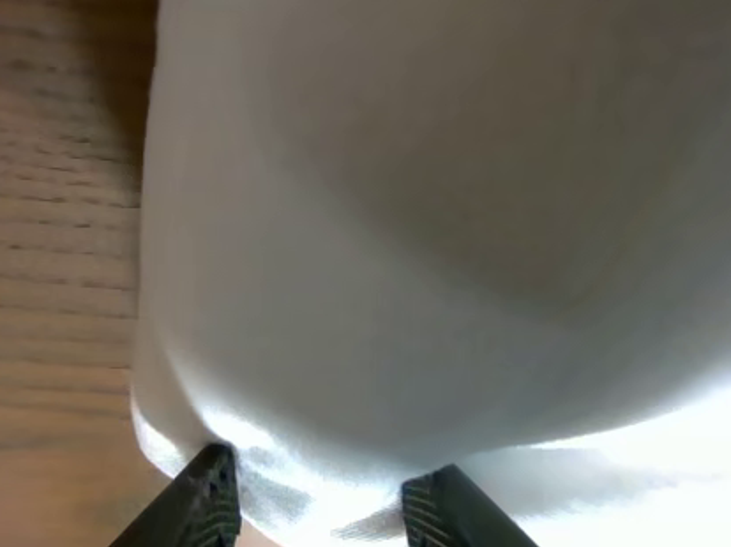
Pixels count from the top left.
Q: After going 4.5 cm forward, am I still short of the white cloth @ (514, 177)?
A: no
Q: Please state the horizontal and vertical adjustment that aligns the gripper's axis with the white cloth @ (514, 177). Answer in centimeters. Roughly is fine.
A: right by 3, then up by 4
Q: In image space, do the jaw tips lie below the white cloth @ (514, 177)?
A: yes
